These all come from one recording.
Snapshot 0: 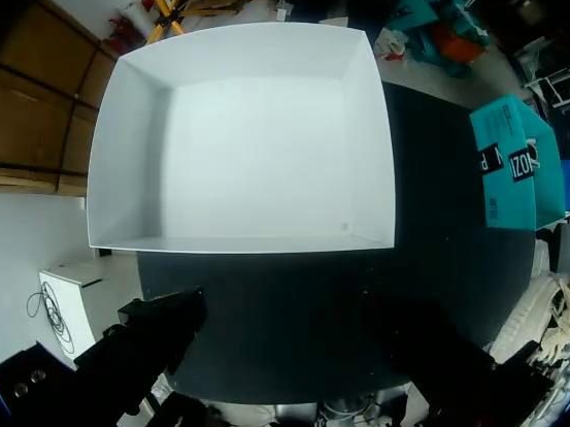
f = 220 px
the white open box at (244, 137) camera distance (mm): 341
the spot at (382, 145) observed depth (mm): 222
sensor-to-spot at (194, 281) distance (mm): 340
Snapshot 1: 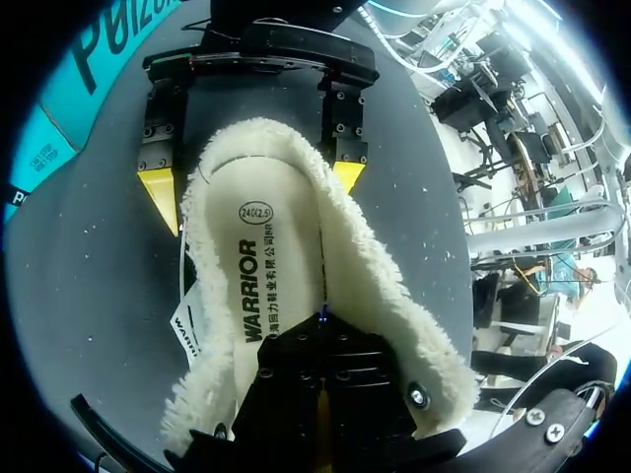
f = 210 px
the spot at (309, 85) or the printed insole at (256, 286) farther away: spot at (309, 85)
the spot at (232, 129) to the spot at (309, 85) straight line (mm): 126
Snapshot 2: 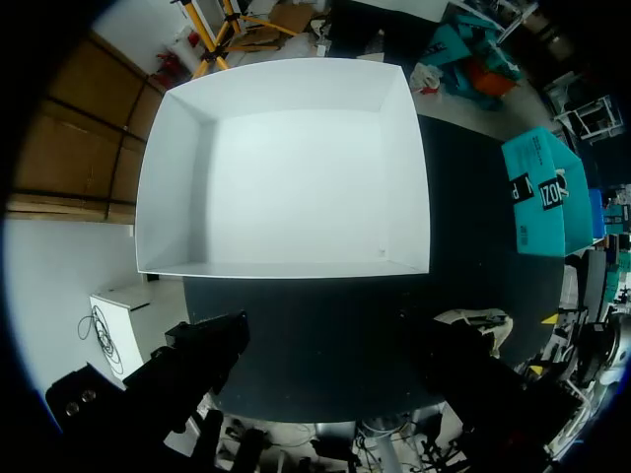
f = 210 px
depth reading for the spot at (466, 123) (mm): 1101
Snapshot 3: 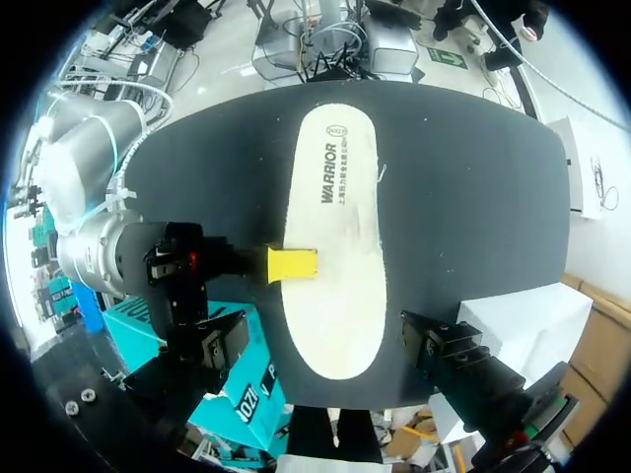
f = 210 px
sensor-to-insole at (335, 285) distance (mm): 159
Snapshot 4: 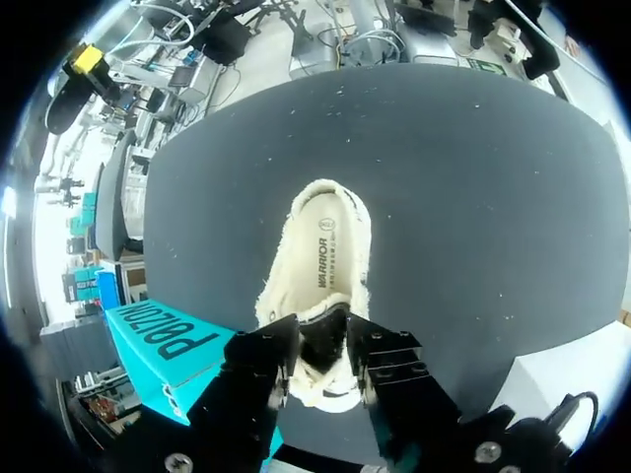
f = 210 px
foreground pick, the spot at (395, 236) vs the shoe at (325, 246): shoe at (325, 246)
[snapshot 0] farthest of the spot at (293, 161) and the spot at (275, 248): spot at (293, 161)
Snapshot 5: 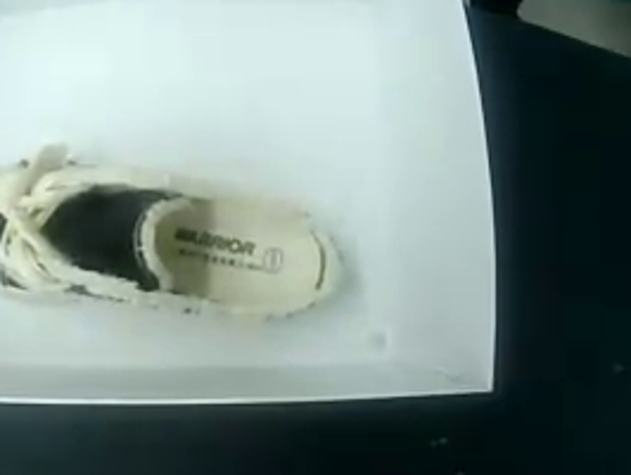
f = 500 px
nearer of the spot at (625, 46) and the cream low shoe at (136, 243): cream low shoe at (136, 243)
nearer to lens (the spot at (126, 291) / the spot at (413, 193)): spot at (126, 291)
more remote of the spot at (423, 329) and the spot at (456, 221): spot at (423, 329)
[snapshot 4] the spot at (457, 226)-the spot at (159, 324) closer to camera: spot at (457, 226)
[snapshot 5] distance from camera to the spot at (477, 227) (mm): 235
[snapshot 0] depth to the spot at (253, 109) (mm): 341
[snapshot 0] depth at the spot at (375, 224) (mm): 252
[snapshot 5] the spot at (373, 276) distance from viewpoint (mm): 354
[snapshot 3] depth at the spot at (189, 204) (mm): 334
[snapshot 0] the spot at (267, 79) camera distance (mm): 342
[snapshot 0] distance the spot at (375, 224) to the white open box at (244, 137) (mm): 243
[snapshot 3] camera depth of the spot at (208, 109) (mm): 296
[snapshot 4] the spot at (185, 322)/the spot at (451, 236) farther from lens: spot at (185, 322)
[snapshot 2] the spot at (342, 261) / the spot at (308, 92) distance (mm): 300
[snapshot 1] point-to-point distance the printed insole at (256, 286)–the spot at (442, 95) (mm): 2209
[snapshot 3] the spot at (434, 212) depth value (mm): 289
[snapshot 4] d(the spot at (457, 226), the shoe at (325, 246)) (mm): 135
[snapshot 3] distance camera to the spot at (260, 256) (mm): 138
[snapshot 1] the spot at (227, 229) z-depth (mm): 92
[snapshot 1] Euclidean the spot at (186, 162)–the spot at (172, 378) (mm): 142
